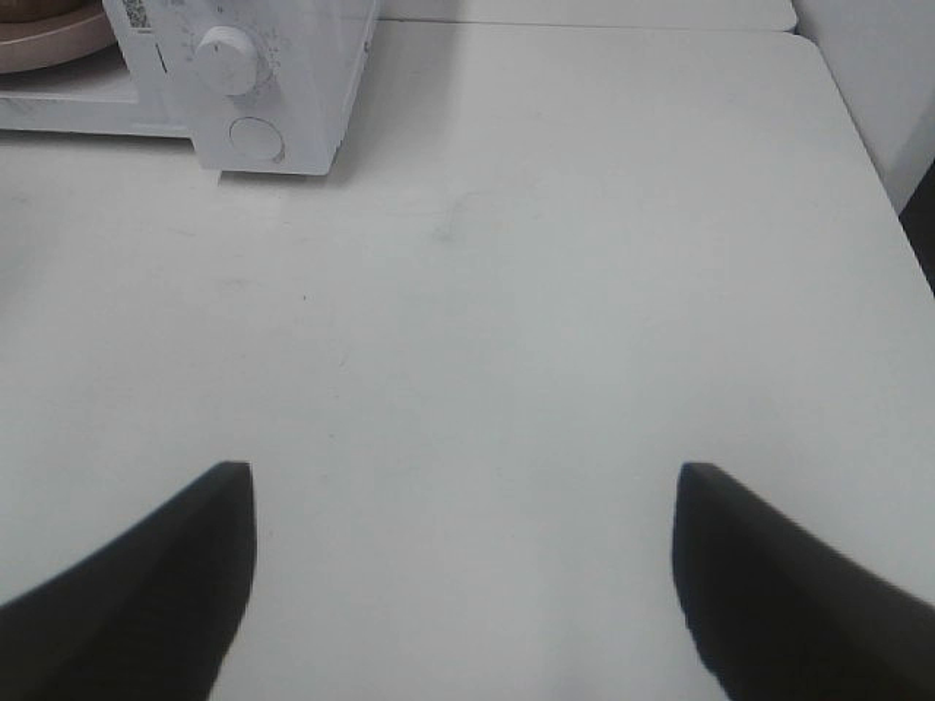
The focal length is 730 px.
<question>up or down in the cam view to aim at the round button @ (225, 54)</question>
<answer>up</answer>
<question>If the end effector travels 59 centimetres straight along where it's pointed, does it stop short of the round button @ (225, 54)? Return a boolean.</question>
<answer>false</answer>
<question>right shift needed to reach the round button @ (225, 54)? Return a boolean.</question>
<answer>false</answer>
